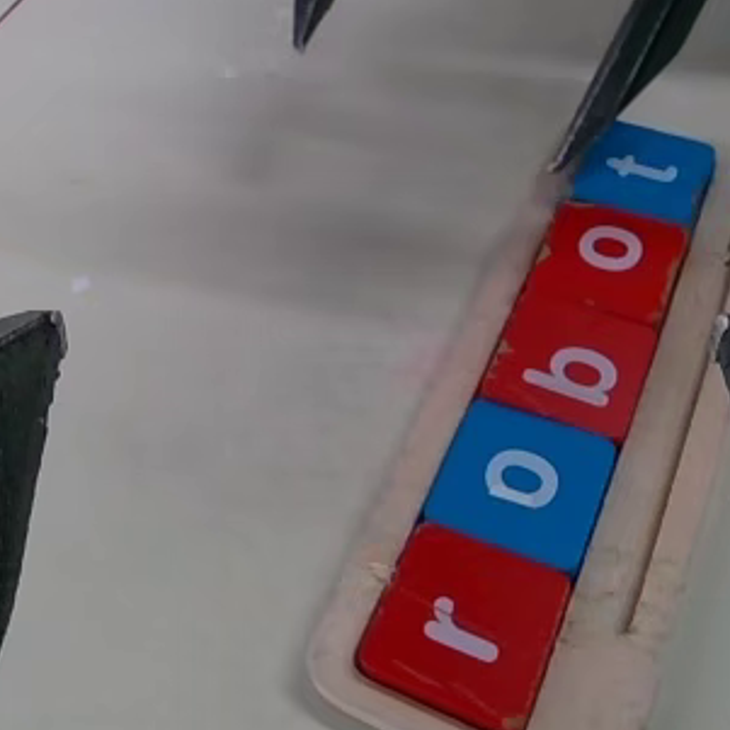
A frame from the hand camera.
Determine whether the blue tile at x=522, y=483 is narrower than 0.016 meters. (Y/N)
N.

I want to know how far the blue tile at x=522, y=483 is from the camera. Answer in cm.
18.7 centimeters.

